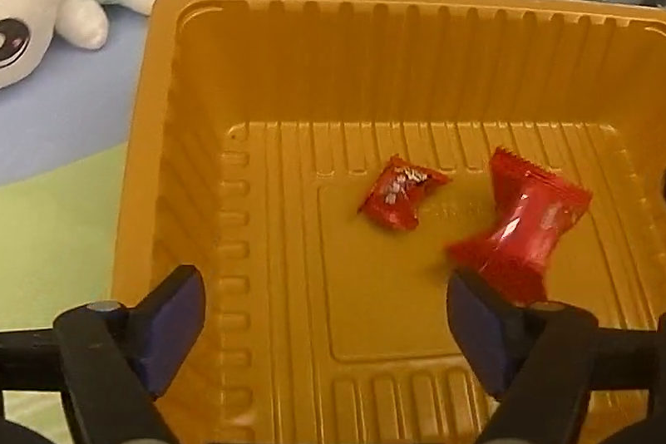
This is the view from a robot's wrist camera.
If the camera were pointing due north, would the small red candy at x=400, y=190 be east or west of the larger red snack packet at x=523, y=238?
west
An arrow in the image starts at the larger red snack packet at x=523, y=238 and ends at the small red candy at x=400, y=190. Ignoring vertical movement, which way does it point, left or right?
left
